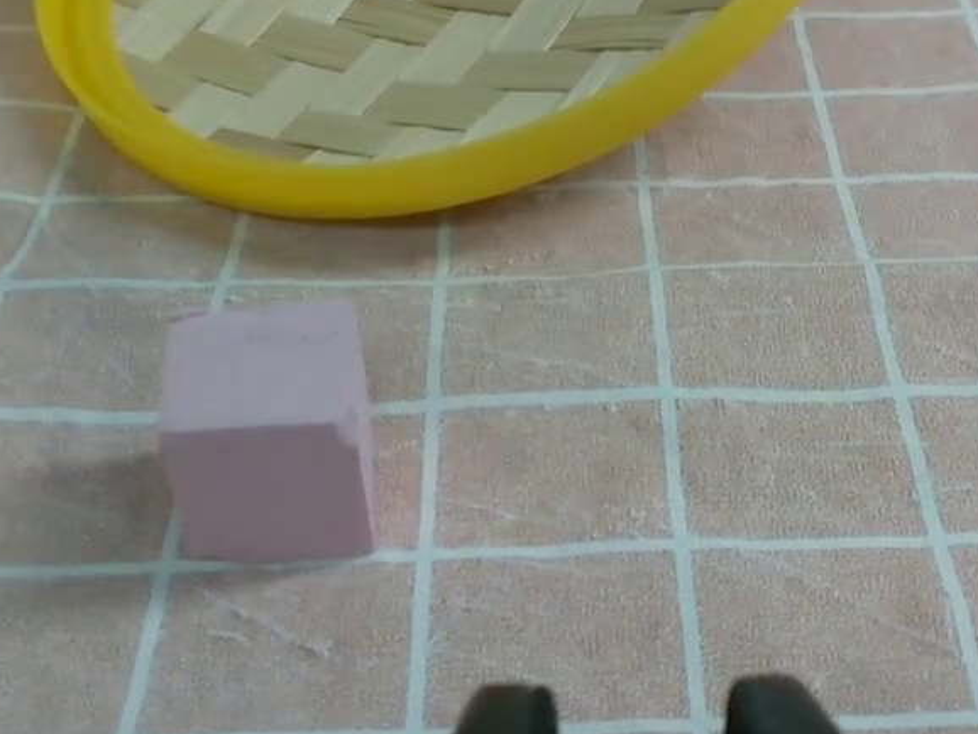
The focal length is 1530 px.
width across the pink cube near <266, 442> = 3.6 cm
